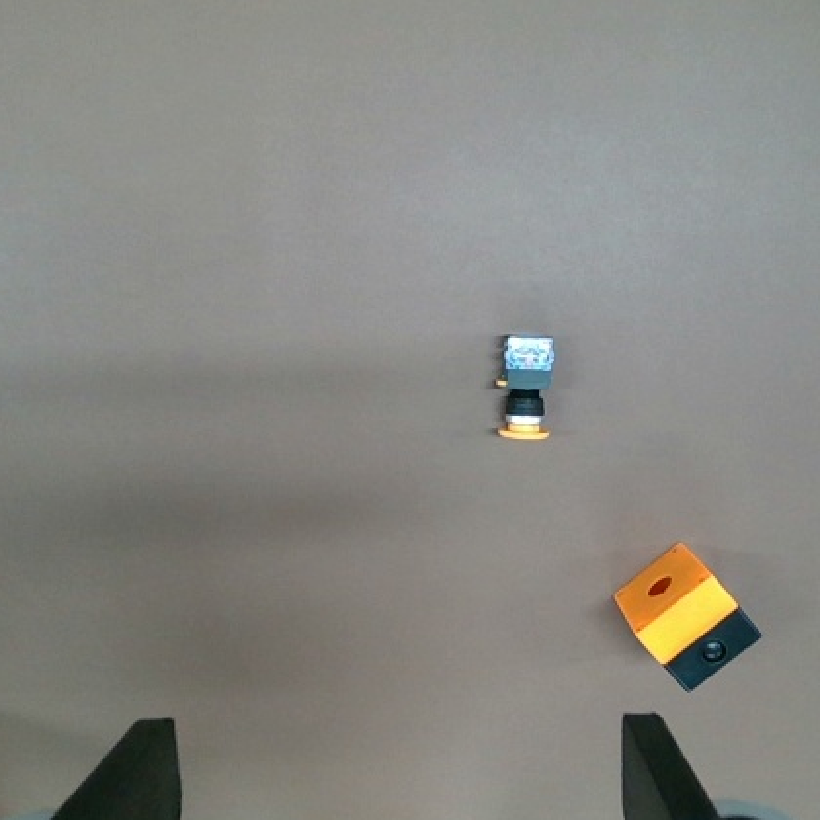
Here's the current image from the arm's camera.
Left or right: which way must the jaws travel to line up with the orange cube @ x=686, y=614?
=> Confirmed: right.
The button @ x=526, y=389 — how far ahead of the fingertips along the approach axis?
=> The button @ x=526, y=389: 41.8 centimetres.
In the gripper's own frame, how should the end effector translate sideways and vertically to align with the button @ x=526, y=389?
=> The sideways and vertical offset from the gripper's axis to the button @ x=526, y=389 is 7.2 centimetres to the right and 6.1 centimetres up.
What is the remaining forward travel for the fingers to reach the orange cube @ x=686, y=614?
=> Around 37.3 centimetres forward.
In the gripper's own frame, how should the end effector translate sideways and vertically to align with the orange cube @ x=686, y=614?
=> In the gripper's own frame, pointing the fingers straight at the orange cube @ x=686, y=614 calls for a shift of 18.6 centimetres to the right and 10.1 centimetres down.
